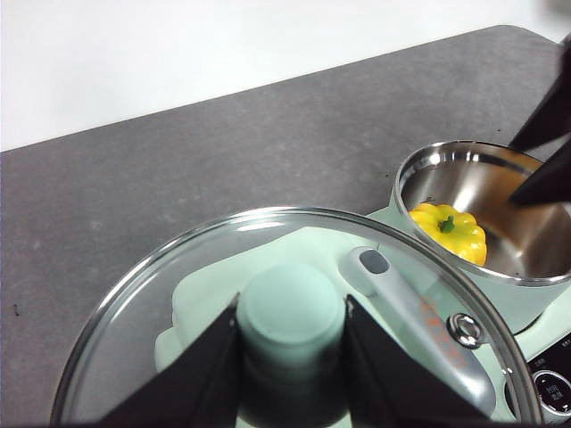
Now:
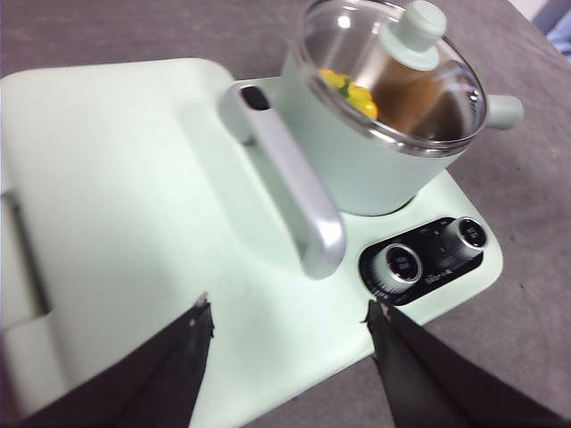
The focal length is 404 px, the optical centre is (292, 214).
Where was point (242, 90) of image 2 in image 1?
[361, 255]
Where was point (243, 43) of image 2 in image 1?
[337, 177]
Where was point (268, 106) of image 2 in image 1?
[388, 267]
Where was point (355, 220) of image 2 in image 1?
hidden
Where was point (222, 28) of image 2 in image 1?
[318, 169]
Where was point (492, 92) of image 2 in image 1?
out of view
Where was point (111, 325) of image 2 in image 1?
out of view
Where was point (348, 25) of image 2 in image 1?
[439, 160]
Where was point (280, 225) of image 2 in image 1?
hidden
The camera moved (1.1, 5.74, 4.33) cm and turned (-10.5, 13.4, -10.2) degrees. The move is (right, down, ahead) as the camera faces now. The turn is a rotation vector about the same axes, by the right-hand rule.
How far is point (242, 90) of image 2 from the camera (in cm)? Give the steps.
In image 1: (361, 255)
Lens distortion: small
Without the rotation = (361, 255) rotated by (10.5, -13.4, 10.2) degrees = (264, 184)
Shift in y = 184 - 90 = 94 px
Pixels from centre = 184 - 214 = -30 px
Depth = (focal length * move down - pixels from centre * move ahead) / shift = (404 * 5.74 - (-30) * 4.33) / 94 = (2318.96 - (-129.9)) / 94 = 2448.86 / 94 = 26.1 cm
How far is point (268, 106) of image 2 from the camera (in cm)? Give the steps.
In image 1: (388, 267)
Lens distortion: small
Without the rotation = (388, 267) rotated by (10.5, -13.4, 10.2) degrees = (288, 200)
Shift in y = 200 - 106 = 94 px
Pixels from centre = 200 - 214 = -14 px
Depth = (focal length * move down - pixels from centre * move ahead) / shift = (404 * 5.74 - (-14) * 4.33) / 94 = (2318.96 - (-60.62)) / 94 = 2379.58 / 94 = 25.3 cm
